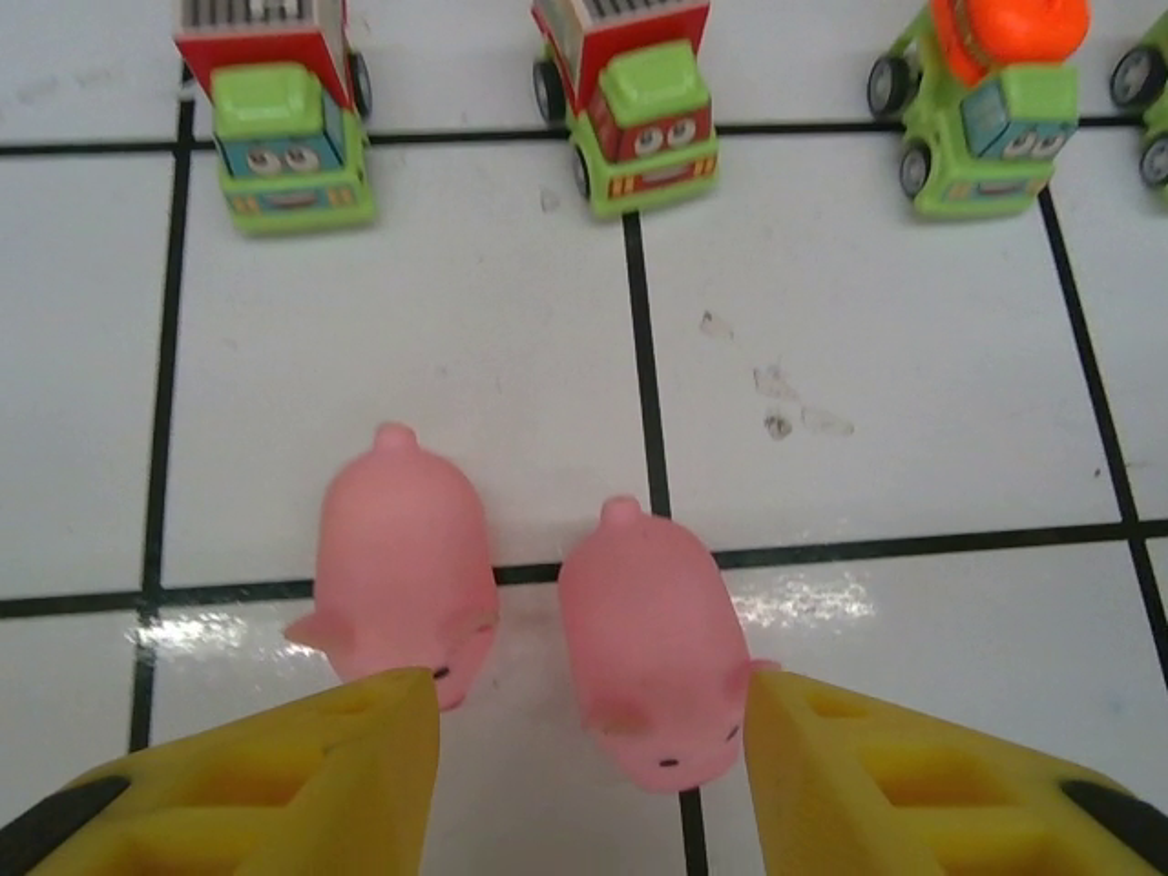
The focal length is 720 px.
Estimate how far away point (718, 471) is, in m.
0.149
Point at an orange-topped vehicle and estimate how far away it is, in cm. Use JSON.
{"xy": [979, 83], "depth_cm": 14.7}
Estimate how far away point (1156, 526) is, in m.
0.151
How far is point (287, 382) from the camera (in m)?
0.149
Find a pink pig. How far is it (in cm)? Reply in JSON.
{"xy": [407, 597], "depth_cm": 11.5}
